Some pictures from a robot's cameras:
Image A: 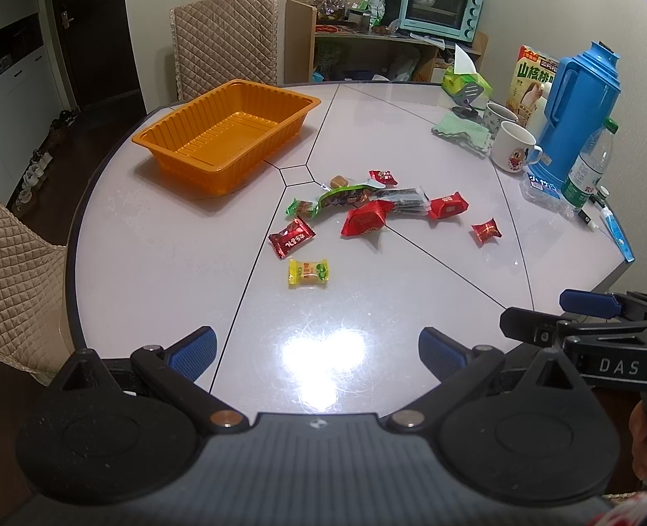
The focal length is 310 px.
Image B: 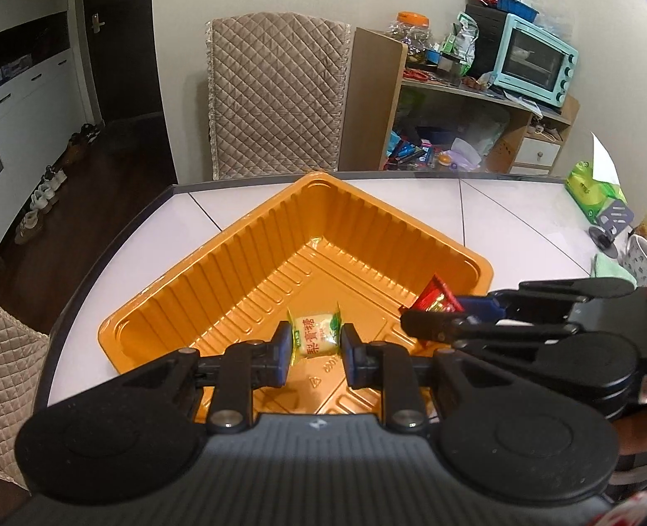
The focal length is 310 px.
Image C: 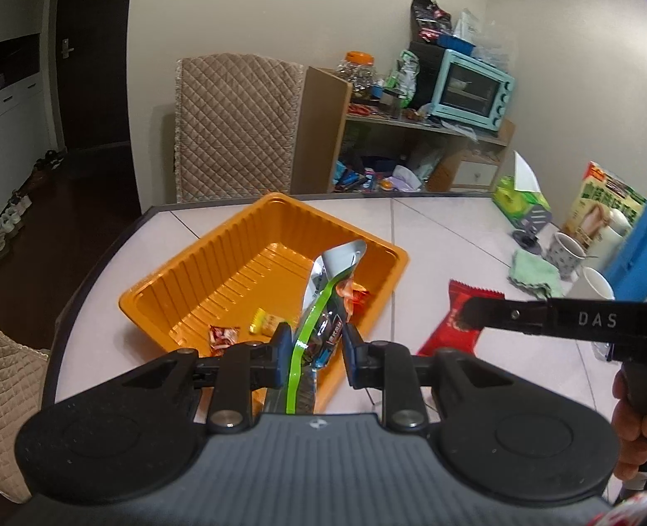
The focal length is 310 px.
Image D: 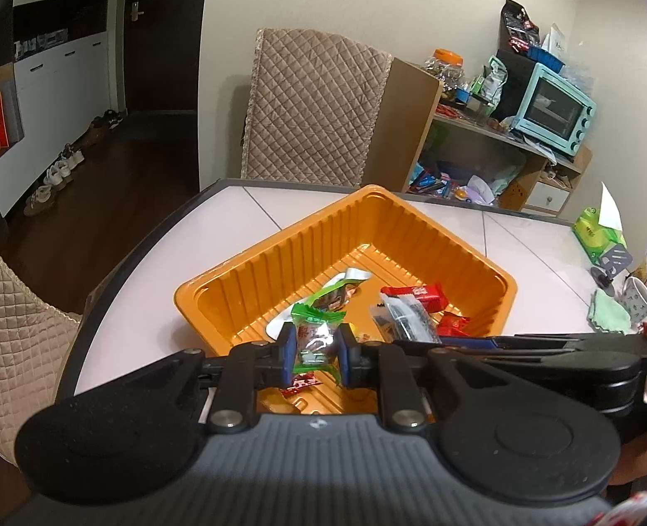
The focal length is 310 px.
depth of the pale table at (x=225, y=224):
378 mm
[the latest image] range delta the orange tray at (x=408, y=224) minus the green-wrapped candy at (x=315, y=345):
215 mm
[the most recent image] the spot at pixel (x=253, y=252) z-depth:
259 mm
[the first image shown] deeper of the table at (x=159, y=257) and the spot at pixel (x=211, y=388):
the table at (x=159, y=257)
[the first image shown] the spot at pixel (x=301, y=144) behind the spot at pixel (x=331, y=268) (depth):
152 mm
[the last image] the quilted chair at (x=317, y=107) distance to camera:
918 mm
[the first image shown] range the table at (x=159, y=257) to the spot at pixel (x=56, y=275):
653 mm
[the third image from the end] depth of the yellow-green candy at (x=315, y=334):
158 mm
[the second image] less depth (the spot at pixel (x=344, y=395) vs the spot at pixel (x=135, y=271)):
the spot at pixel (x=344, y=395)
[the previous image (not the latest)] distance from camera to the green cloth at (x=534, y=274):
488 mm
